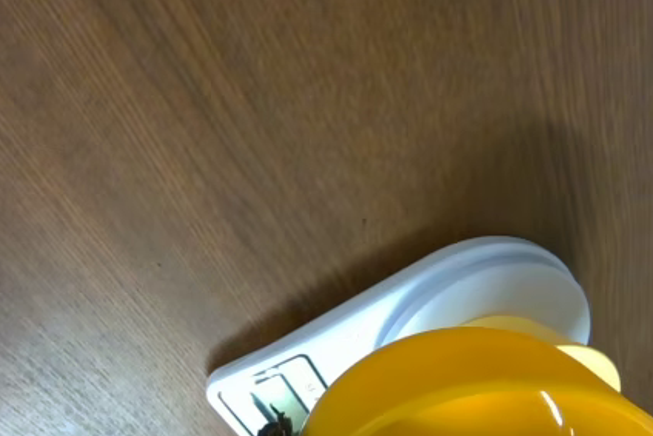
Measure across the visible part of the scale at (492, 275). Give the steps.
Real size ≈ 21.2 cm
Edge pixels: (209, 387), (573, 278)
Size in the image = √((573 − 209)² + (387 − 278)²) = 380 px
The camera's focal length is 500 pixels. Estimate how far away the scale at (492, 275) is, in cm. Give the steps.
Depth = focal length × real size / size in the image = 500 × 21.2 / 380 = 27.9 cm
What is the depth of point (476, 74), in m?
0.248
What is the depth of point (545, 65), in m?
0.256
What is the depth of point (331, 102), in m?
0.234
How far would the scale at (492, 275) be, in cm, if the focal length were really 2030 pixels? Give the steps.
Depth = focal length × real size / size in the image = 2030 × 21.2 / 380 = 113.3 cm
